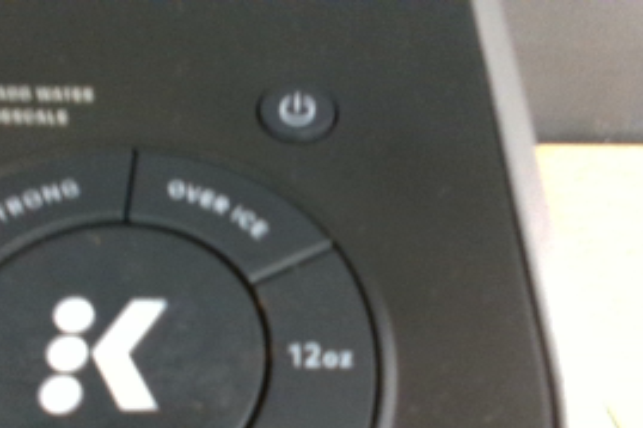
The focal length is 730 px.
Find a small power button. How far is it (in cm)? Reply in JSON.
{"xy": [295, 113], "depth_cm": 11.1}
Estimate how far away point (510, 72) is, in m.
0.12
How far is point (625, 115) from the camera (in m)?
0.53
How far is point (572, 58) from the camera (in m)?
0.49
